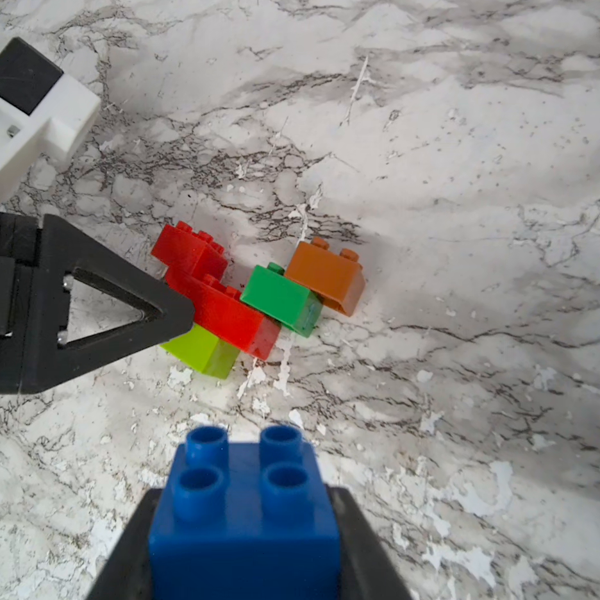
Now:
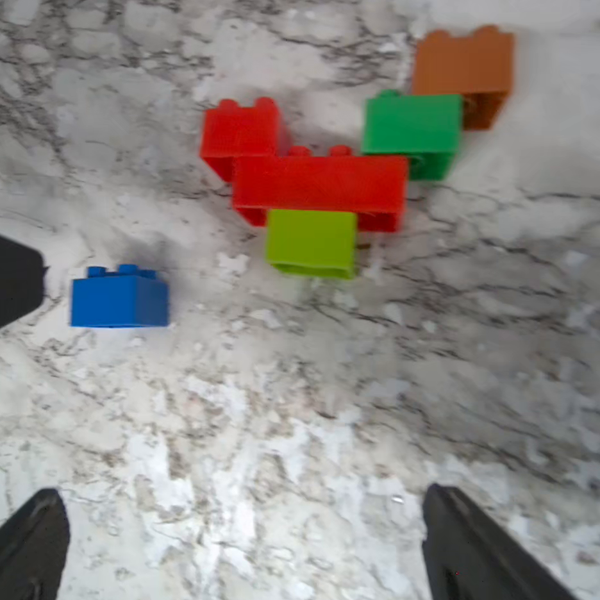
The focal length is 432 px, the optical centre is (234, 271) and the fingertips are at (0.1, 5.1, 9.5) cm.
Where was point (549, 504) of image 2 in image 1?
[411, 582]
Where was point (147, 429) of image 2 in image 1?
[109, 514]
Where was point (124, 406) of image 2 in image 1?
[93, 495]
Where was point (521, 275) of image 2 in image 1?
[386, 389]
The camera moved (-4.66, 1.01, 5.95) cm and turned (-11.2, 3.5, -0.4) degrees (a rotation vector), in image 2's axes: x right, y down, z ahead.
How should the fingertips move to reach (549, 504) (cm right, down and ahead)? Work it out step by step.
Match in image 1: (411, 582)
Lens distortion: small
With the camera's turn undone = (411, 582) rotated by (11.2, -3.5, 0.4) degrees = (362, 464)
Shift in x = 362 - 549 = -187 px
Pixels from centre = 362 - 234 = 128 px
Depth = (focal length × move right - pixels from centre × move ahead) / shift = (432 × (-4.66) - 128 × 5.95) / (-187) = (-2013.12 - 761.6) / (-187) = -2774.72 / (-187) = 14.8 cm
Right of the camera ≈ 10.8 cm
Down from the camera ≈ 7.5 cm
From the fingertips = (right, down, depth) - fingertips = (10.8, 7.5, 14.8) - (0.1, 5.1, 9.5) = (10.7, 2.4, 5.3) cm
Between the fingers? no
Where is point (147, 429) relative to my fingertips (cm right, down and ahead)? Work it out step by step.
Match in image 1: (109, 514)
Lens distortion: small
With the camera's turn undone = (109, 514) rotated by (11.2, -3.5, 0.4) degrees = (90, 415)
Shift in x = 90 - 147 = -57 px
Pixels from centre = 90 - 234 = -144 px
Depth = (focal length × move right - pixels from centre × move ahead) / shift = (432 × (-4.66) - (-144) × 5.95) / (-57) = (-2013.12 - (-856.8)) / (-57) = -1156.32 / (-57) = 20.3 cm
Right of the camera ≈ -4.1 cm
Down from the camera ≈ 6.9 cm
From the fingertips = (right, down, depth) - fingertips = (-4.1, 6.9, 20.3) - (0.1, 5.1, 9.5) = (-4.2, 1.8, 10.8) cm
Between the fingers? no
